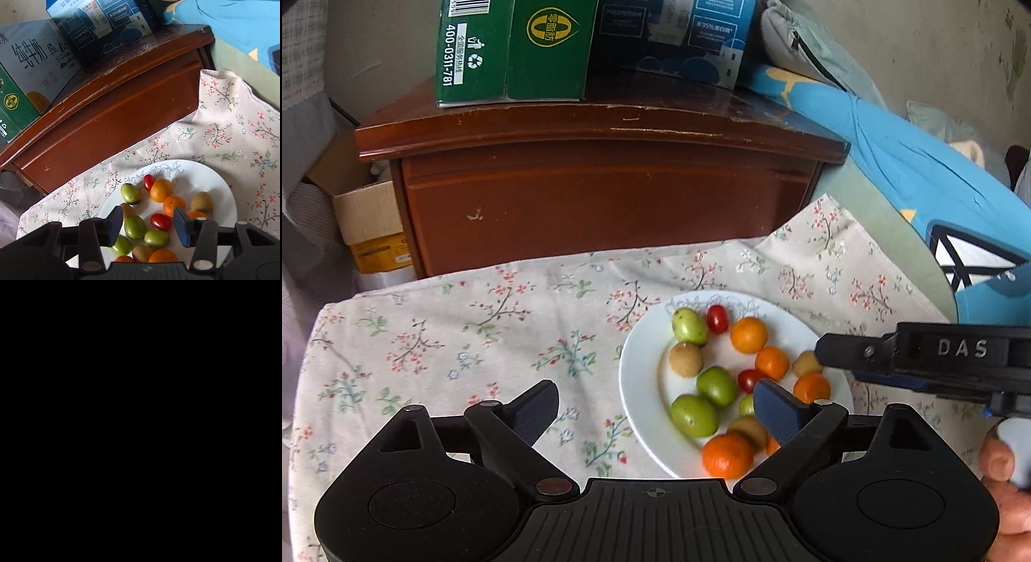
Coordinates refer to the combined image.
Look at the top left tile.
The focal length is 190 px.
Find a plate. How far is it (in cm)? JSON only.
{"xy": [226, 196], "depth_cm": 21.9}
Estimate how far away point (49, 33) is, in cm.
35.1
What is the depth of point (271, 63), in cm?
14.1
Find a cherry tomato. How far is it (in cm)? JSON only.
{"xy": [161, 221], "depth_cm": 23.0}
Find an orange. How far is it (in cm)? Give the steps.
Location: (161, 190)
Opposite edges: (155, 201), (167, 180)
Size in pixels = √((167 - 155)² + (201 - 180)²) = 24 px
Actual size ≈ 3.4 cm
Distance from the camera = focal length × actual size / size in pixels = 190 × 3.4 / 24 = 26.9 cm
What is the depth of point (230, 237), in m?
0.08
